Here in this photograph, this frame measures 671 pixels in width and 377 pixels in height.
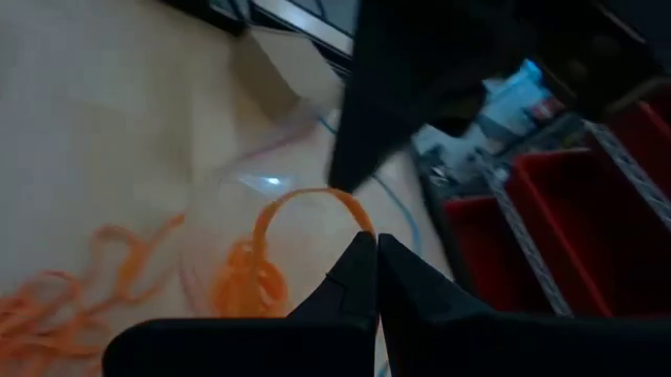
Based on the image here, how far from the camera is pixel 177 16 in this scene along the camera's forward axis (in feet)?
1.306

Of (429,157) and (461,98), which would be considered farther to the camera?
(429,157)

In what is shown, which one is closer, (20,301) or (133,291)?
(20,301)

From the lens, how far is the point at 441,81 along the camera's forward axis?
0.406ft

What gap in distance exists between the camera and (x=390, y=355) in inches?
3.27

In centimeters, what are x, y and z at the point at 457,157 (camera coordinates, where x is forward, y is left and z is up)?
(271.7, -94.6, 25.7)

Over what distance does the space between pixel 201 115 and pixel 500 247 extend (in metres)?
1.184

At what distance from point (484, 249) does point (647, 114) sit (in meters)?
0.639

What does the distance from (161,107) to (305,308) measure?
0.313 meters

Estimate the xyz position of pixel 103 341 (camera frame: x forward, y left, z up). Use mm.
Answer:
(196, 137, -89)

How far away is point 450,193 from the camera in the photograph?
1422 millimetres

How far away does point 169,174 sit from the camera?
281mm

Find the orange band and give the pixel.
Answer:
(349, 202)

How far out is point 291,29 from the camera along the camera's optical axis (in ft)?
1.736

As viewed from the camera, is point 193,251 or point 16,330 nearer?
point 16,330

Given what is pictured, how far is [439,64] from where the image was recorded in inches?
4.88

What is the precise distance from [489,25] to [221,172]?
0.262 meters

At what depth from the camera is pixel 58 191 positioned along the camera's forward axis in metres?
0.223
